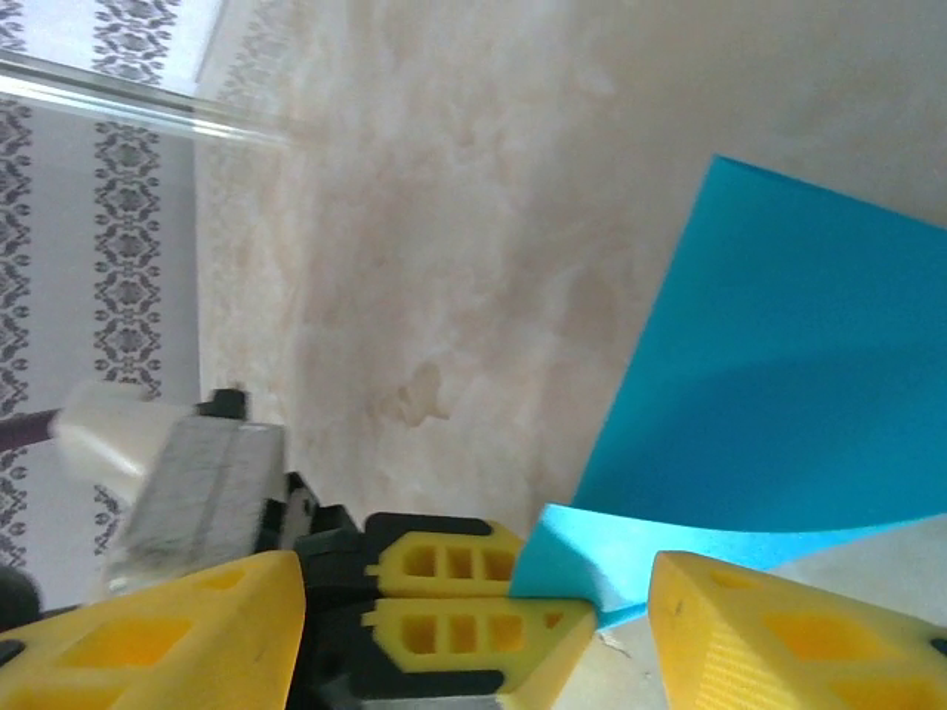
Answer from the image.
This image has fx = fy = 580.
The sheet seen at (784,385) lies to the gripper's right.
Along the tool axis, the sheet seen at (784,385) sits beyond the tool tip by 0.040 m.
